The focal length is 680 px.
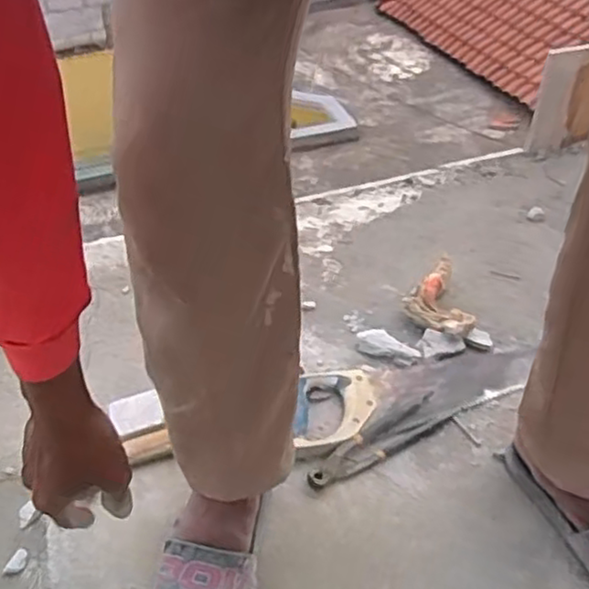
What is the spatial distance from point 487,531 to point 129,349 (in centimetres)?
56.3

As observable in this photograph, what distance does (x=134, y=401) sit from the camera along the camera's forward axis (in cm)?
94.5

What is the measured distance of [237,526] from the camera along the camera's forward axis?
754 millimetres

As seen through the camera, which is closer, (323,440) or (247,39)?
(247,39)

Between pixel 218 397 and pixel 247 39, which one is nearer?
pixel 247 39

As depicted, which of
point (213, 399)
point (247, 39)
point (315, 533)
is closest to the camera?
point (247, 39)

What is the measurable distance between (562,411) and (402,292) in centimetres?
45.1

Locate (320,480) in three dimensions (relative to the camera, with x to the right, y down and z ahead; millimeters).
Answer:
(29, 235, 849)

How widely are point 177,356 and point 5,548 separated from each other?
16.32 inches

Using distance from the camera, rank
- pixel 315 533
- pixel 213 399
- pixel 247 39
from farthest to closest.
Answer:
1. pixel 315 533
2. pixel 213 399
3. pixel 247 39

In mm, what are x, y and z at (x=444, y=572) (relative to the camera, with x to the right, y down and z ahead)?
(171, 325, 802)

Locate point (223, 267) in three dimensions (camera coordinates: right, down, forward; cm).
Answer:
(-6.1, -2.1, 56.4)

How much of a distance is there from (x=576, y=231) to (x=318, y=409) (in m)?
0.44

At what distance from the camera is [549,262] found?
123.9 cm

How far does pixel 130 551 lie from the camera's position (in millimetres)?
786

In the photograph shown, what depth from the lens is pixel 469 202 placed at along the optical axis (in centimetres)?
135.2

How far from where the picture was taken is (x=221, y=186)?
52.5cm

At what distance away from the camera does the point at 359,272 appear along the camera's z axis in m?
1.21

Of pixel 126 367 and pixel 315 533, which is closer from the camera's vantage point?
pixel 315 533

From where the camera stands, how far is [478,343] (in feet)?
3.49

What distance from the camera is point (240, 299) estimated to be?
1.940ft

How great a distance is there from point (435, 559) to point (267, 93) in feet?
1.91

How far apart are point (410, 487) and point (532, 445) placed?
0.556 ft
